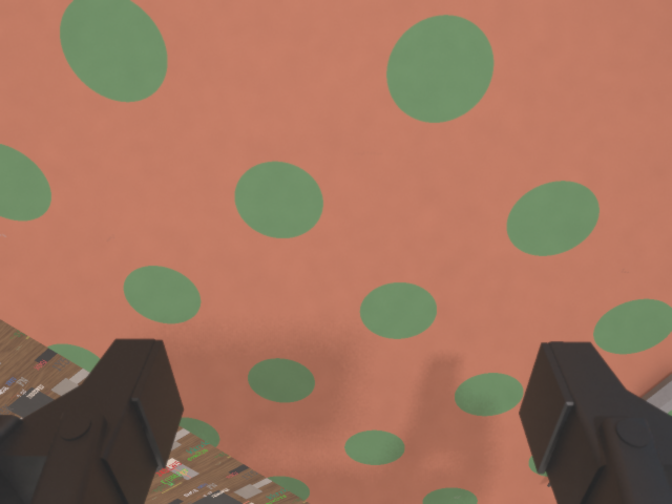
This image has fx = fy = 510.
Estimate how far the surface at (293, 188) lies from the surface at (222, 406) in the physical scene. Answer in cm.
10.0 cm

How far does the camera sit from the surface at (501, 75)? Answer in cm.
11.6 cm

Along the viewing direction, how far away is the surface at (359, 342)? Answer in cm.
16.9 cm

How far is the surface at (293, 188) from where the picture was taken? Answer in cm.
13.5 cm

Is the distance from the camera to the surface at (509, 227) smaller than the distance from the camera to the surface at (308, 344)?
yes

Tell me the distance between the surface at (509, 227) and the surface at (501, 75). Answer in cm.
4.2 cm

